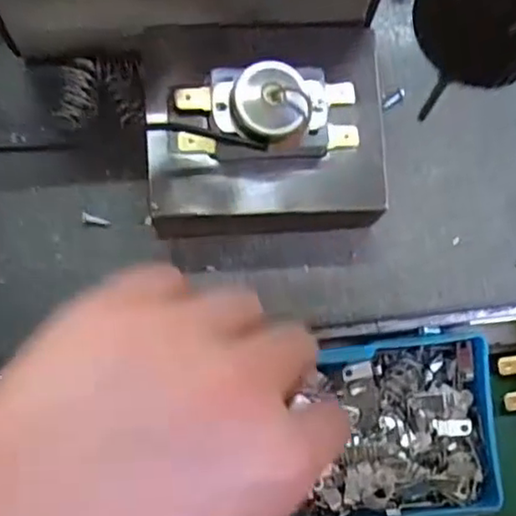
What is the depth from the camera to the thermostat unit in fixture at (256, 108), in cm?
21.5
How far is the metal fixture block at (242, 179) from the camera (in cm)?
23.6
